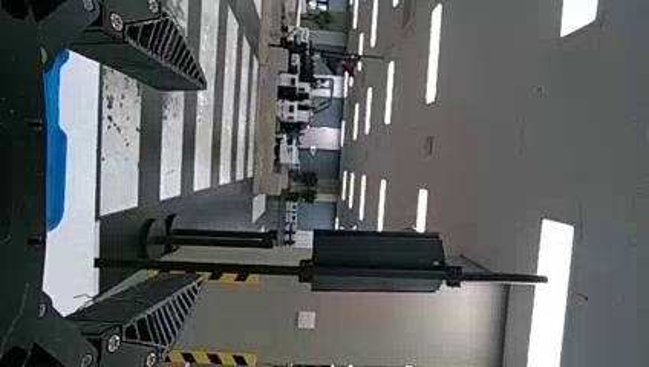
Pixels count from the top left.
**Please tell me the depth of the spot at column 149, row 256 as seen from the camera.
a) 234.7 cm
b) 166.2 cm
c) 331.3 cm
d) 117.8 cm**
a

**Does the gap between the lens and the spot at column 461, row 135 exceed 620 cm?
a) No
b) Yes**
a

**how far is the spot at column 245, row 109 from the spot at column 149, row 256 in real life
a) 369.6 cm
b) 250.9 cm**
a

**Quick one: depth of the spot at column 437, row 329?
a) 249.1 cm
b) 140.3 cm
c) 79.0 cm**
a

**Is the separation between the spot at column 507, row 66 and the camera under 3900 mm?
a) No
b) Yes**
b

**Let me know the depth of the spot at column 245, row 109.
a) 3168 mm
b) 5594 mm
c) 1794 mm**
b

